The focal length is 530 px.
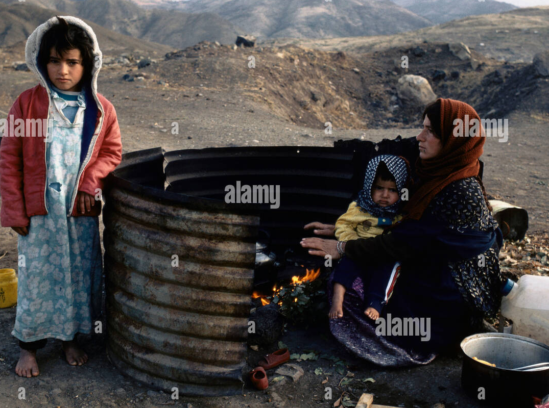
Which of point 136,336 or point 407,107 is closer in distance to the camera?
point 136,336

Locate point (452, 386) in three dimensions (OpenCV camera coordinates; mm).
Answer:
(965, 993, 2909)

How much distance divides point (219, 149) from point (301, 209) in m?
0.85

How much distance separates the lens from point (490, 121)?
545 inches

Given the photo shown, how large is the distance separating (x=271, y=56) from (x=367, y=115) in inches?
143

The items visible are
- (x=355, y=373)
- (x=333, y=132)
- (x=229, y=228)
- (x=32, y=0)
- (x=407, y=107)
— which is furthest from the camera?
(x=32, y=0)

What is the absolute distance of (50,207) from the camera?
2.73 m

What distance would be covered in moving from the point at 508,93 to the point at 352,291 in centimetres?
1489

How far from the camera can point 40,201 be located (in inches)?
106

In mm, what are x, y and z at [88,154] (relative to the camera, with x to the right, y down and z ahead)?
(-984, -264, 2788)

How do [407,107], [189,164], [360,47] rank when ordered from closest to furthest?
[189,164]
[407,107]
[360,47]

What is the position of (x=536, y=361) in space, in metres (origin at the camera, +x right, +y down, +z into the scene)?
(1.39, 0.84, 2.86)

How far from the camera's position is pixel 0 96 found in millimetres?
13219

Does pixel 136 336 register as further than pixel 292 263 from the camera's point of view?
No

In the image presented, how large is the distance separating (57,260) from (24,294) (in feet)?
0.86

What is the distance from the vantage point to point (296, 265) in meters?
4.46

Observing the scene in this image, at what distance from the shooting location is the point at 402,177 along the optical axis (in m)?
3.11

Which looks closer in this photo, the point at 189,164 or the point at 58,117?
the point at 58,117

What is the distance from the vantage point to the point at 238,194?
14.2 feet

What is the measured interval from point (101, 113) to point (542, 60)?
16037 mm

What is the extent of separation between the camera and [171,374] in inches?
106

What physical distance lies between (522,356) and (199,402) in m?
1.75

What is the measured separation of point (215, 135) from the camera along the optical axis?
10.0 meters
